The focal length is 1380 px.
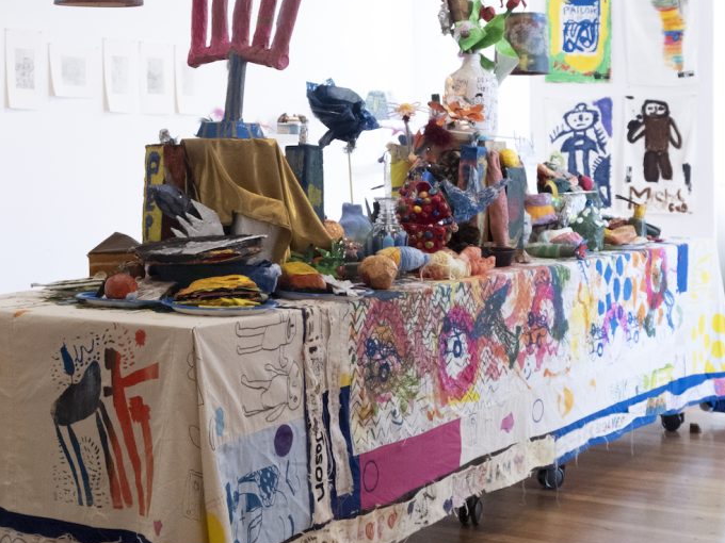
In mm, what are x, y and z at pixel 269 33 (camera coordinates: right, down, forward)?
(-230, -589, 3391)

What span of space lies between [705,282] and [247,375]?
2870 mm

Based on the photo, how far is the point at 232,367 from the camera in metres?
2.82

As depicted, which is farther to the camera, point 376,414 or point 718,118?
point 718,118

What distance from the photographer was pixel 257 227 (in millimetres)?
3324

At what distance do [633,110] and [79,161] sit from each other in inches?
141

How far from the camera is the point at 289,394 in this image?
9.83 feet

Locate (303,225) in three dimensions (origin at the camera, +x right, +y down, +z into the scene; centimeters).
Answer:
(-15, -11, 339)

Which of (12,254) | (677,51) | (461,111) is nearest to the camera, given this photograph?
(461,111)

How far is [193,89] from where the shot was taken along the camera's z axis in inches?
306

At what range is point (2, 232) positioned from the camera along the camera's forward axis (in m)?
6.63

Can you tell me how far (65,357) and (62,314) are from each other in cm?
10

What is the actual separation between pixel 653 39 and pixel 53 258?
4002mm

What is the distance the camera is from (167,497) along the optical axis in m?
2.68

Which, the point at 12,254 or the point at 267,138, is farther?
the point at 12,254

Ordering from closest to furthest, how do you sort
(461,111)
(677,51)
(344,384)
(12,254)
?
(344,384) → (461,111) → (12,254) → (677,51)

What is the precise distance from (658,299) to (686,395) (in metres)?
0.45

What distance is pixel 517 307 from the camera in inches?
155

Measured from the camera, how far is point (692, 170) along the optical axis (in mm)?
8627

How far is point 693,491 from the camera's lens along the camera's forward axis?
4.36m

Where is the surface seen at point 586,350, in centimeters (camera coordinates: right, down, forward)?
(70, 25, 436)

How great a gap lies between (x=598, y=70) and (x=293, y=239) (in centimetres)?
566

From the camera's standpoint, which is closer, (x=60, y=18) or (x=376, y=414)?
(x=376, y=414)
